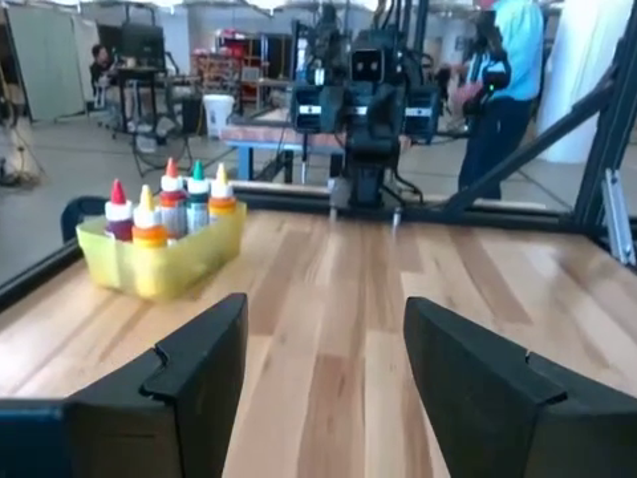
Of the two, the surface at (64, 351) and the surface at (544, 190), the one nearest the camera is the surface at (64, 351).
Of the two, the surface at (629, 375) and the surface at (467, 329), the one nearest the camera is the surface at (467, 329).
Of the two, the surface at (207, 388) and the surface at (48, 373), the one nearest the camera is the surface at (207, 388).
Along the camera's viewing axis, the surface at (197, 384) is six centimetres out.
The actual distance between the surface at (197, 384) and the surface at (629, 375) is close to forty-five centimetres.
